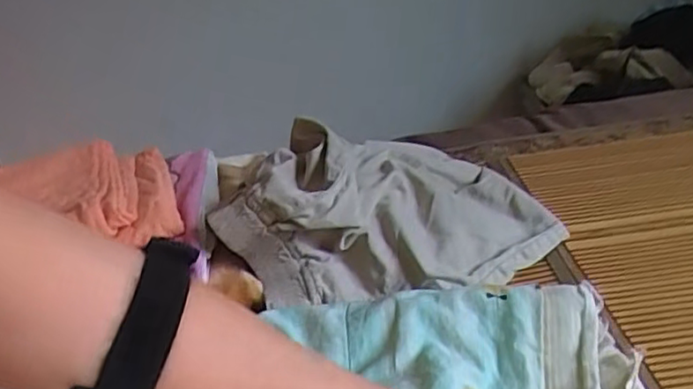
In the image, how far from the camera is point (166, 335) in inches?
9.75

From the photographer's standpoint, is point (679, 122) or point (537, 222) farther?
point (679, 122)

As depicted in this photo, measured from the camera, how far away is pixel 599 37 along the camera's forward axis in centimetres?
133.2

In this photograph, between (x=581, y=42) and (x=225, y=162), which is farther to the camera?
(x=581, y=42)

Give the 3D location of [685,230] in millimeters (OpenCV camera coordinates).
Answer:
(337, 35, 645)

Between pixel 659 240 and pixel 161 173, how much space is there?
52.3cm

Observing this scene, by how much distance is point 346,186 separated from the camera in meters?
0.595

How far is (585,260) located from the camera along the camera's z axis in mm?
640

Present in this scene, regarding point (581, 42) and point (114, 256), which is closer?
point (114, 256)

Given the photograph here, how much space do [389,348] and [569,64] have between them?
1044 millimetres

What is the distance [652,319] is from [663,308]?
0.72 inches

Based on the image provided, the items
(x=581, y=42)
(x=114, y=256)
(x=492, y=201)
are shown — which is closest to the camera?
(x=114, y=256)

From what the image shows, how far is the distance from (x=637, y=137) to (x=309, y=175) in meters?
0.453

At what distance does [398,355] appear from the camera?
475mm

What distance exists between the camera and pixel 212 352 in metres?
0.259

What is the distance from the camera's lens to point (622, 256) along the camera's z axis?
642 mm

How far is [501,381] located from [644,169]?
0.405m

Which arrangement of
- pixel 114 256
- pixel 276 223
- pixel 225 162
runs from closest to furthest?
1. pixel 114 256
2. pixel 276 223
3. pixel 225 162

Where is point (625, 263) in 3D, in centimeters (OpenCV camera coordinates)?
(27.7, 6.9, 64.3)

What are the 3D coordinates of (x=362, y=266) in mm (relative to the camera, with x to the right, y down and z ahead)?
(15, 67, 608)

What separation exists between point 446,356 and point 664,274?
30.2 centimetres

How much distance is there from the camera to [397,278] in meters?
0.598

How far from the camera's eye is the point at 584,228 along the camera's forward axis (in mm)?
652
